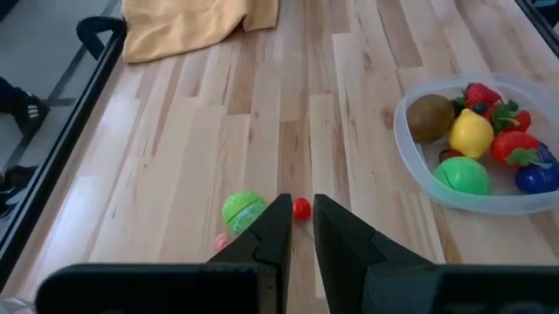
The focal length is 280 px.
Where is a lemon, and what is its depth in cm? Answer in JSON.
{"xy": [472, 132], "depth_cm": 30.3}
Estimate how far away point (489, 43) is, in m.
0.426
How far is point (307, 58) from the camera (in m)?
0.459
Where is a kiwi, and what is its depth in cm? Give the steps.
Pixel: (430, 118)
Edges: (424, 95), (440, 137)
Size in the image = sqrt((440 - 424)**2 + (137 - 95)**2) = 45 px
Actual size ~ 5.3 cm
Depth = focal length * actual size / size in the image = 280 * 5.3 / 45 = 33.0 cm
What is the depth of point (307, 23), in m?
0.513
